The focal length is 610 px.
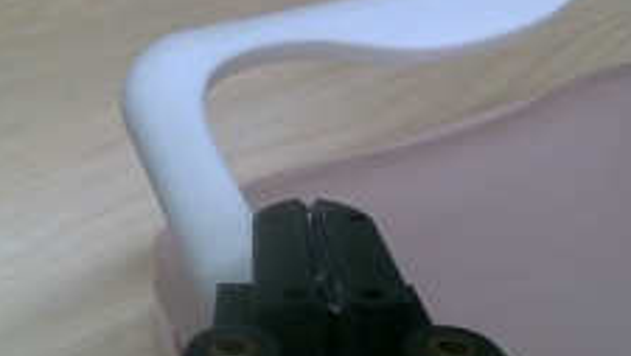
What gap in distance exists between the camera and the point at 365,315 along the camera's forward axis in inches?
3.13

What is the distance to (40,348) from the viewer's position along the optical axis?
299mm

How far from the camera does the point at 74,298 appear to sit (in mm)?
310

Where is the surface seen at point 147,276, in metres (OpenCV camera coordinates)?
(-0.093, 0.054, 0.326)

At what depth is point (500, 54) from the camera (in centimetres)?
43.7

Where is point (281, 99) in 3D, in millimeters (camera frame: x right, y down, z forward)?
(-22, -48, 375)

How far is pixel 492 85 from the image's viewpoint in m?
0.43

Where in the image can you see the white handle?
[438, 26]

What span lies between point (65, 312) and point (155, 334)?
49 mm

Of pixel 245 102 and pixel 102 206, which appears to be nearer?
pixel 102 206

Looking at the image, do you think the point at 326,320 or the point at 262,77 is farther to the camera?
the point at 262,77

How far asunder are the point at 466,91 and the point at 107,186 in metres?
0.24

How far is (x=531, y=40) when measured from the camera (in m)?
0.45

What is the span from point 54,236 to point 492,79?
29.9cm

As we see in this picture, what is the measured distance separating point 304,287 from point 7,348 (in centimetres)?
27.2

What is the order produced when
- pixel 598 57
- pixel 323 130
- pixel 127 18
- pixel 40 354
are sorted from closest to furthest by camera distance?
pixel 40 354 → pixel 127 18 → pixel 323 130 → pixel 598 57

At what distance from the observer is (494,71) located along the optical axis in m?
0.43

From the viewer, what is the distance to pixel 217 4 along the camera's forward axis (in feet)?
1.22
